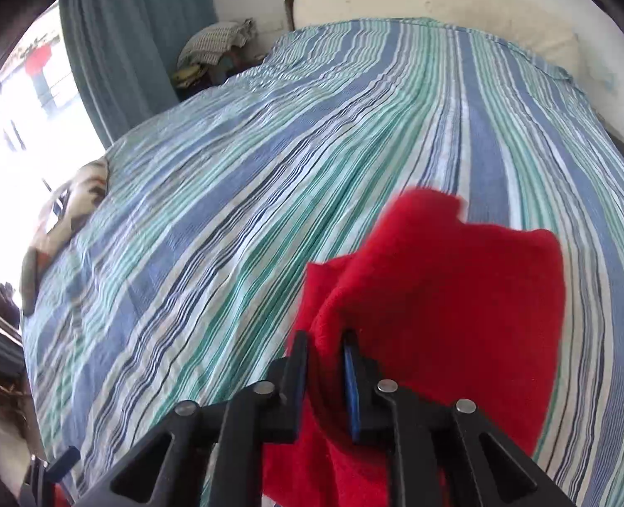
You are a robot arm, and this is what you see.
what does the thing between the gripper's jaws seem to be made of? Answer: it looks like a soft, fuzzy fabric, maybe fleece or knit.
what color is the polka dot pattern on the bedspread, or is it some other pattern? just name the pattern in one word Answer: stripes
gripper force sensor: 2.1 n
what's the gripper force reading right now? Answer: 2.1 n
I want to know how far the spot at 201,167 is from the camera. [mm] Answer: 375 mm
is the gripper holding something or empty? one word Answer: holding
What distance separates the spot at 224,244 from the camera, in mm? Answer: 250 mm
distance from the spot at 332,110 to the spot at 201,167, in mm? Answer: 260 mm
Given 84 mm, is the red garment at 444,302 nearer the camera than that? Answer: No
